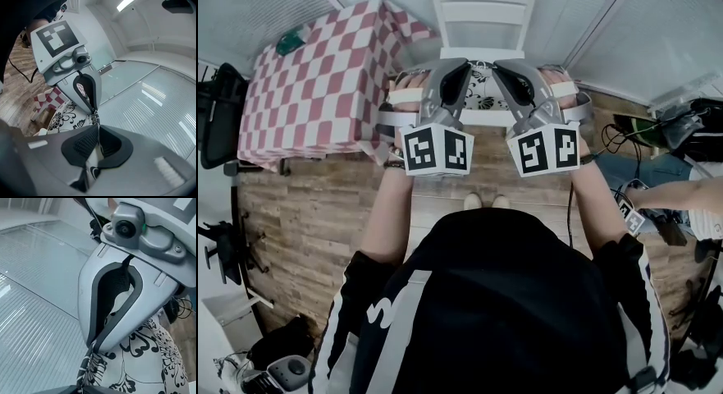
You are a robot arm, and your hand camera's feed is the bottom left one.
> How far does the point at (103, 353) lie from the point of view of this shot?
4.6 in
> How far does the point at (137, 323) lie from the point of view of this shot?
4.3 in
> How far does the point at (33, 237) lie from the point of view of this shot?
53.3 in
